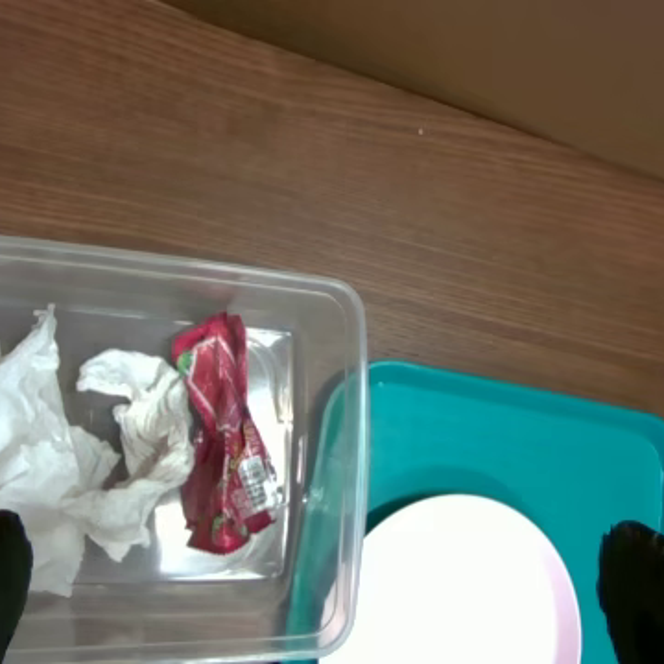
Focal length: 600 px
How far is the red wrapper located at (x=231, y=487) in front of your fingers, counting only the direction they point, in centimeters? Reply in plain English.
Close to 19.9 centimetres.

teleop check: sideways distance from claw to the red wrapper located at (x=231, y=487), in centimeters? Reply in plain English.
I'd say 5.0 centimetres to the left.

